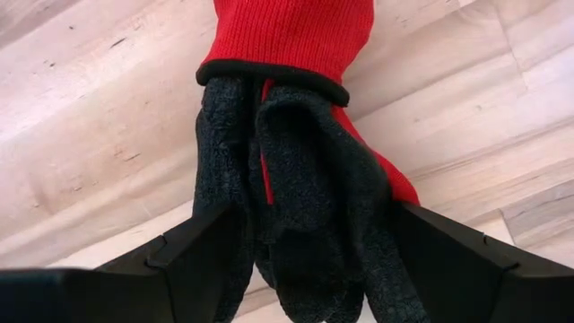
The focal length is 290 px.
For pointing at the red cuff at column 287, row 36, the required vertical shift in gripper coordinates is up.
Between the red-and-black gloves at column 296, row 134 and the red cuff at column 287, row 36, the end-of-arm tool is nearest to the red-and-black gloves.
